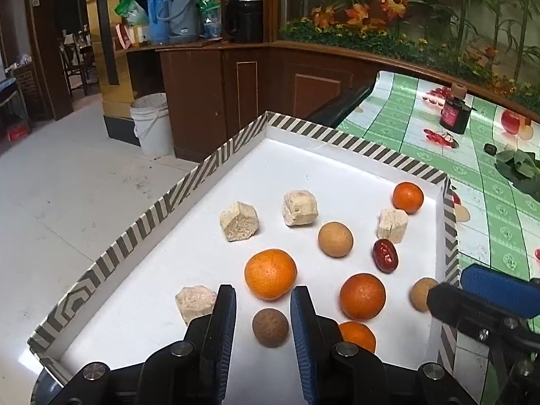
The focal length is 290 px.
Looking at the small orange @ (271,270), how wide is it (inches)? 1.3 in.
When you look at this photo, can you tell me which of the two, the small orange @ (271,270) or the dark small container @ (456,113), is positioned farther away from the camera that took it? The dark small container.
